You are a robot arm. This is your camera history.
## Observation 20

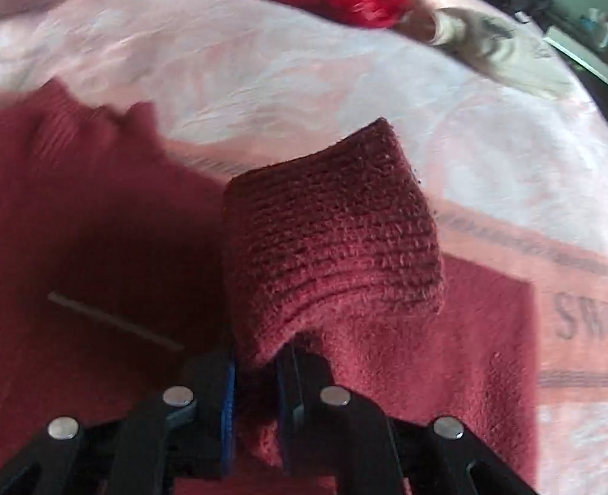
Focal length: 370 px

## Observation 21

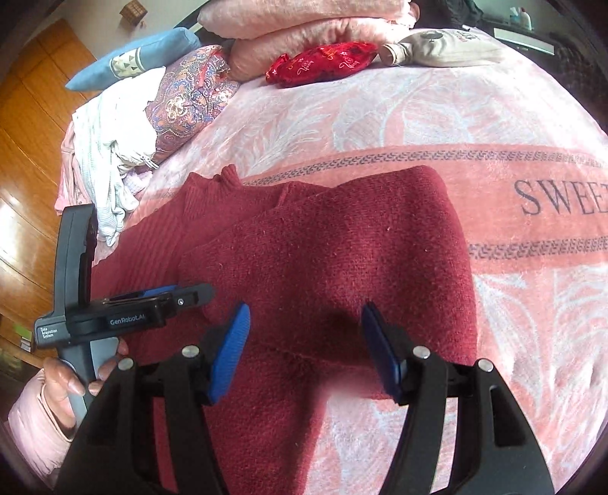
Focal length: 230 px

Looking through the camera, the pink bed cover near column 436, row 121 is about 20.9 cm away.
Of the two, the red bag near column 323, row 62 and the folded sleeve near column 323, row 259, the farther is the red bag.
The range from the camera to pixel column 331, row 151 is 25.1 cm.
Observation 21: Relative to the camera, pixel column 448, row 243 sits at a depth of 11.3 cm.
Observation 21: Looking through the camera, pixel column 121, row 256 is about 36.5 cm away.
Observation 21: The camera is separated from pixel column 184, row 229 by 29.1 cm.
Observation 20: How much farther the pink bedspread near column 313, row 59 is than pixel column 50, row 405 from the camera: 19.0 cm.
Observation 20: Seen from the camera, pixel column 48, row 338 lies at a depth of 14.2 cm.
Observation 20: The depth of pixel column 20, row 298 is 14.7 cm.
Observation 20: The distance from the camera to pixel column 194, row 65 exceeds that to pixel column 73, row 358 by 14.5 cm.
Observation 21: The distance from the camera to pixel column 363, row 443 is 11.1 cm.
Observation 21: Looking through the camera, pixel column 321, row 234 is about 15.5 cm away.
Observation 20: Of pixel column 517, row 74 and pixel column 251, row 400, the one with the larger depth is pixel column 517, row 74.
